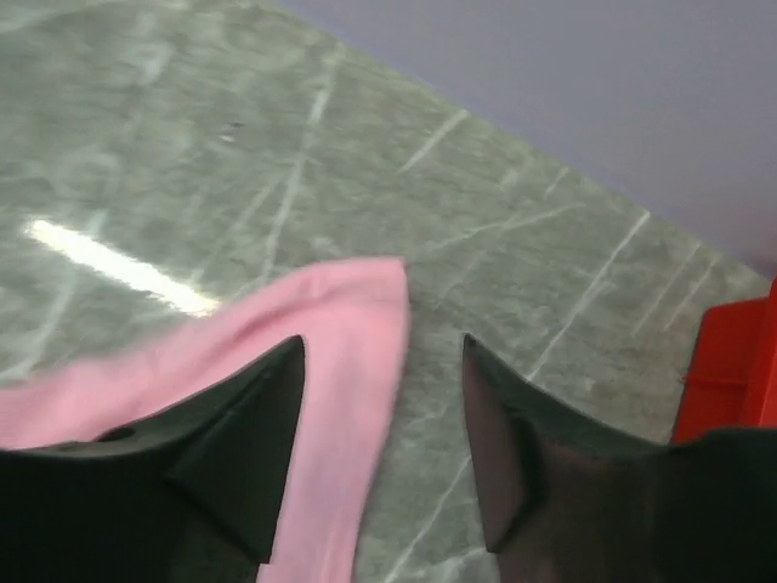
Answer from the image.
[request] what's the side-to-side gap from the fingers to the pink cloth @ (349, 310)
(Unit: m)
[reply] left by 0.025 m
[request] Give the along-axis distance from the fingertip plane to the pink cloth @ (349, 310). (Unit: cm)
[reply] 9.4 cm
